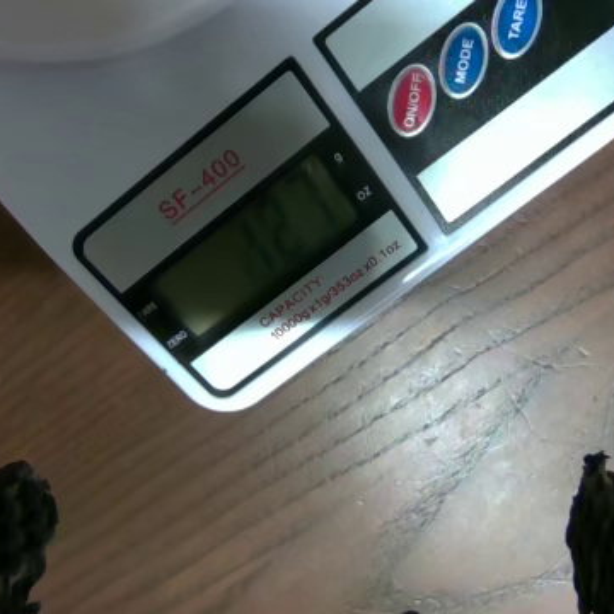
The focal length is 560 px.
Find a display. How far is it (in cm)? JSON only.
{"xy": [268, 241], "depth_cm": 13.6}
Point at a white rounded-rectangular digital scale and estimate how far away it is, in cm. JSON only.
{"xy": [253, 171], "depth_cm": 13.0}
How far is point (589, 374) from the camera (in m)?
0.167
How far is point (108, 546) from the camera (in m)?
0.178
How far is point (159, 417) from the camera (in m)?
0.167
